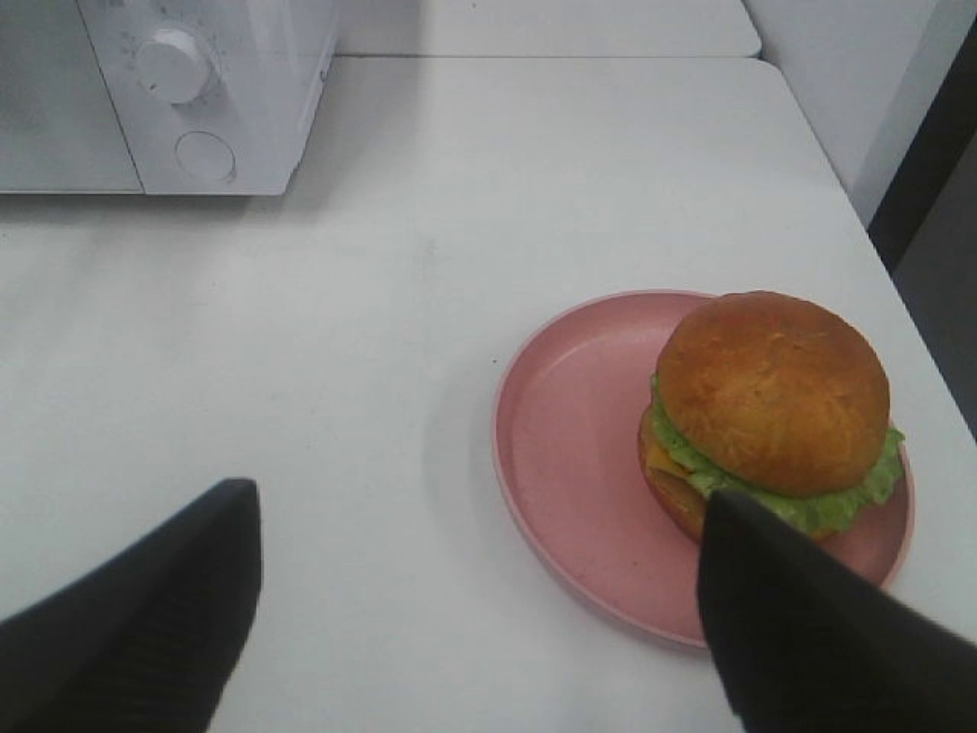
What's the planar correction from the current tool axis to the microwave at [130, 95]?
(A) 197 mm left and 46 mm up (B) 197 mm right and 46 mm down (C) 197 mm left and 46 mm down (D) 197 mm right and 46 mm up
(A) 197 mm left and 46 mm up
Please estimate the fingertips' distance from the round button at [174, 67].
(A) 271 mm (B) 393 mm
(B) 393 mm
Which one is the hand closer to, the pink plate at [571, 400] or the burger?
(A) the pink plate (B) the burger
(B) the burger
